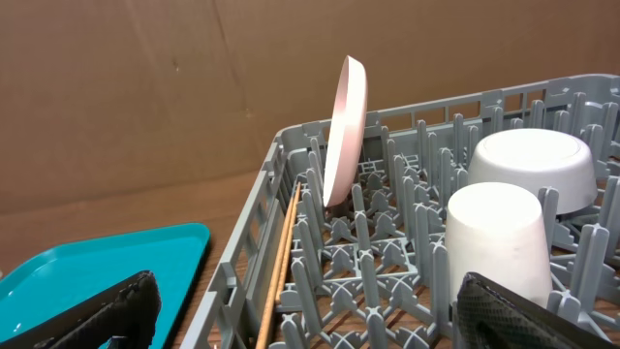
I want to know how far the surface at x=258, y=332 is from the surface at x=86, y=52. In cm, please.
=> roughly 57.9 centimeters
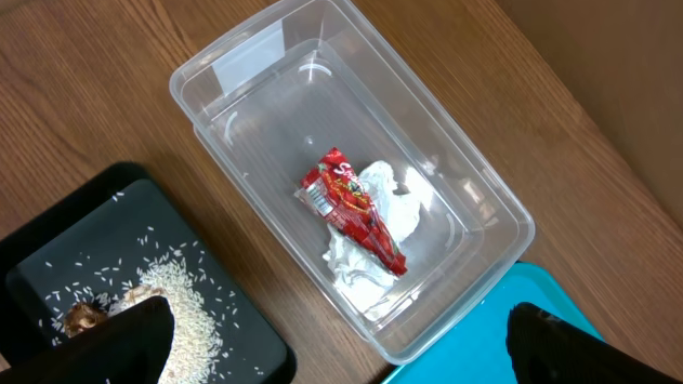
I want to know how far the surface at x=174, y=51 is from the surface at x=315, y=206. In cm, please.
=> roughly 25.3 centimeters
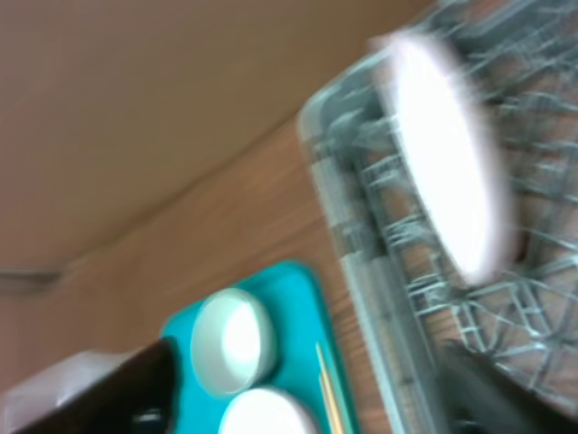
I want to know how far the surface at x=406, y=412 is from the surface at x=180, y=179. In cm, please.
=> roughly 48.8 centimeters
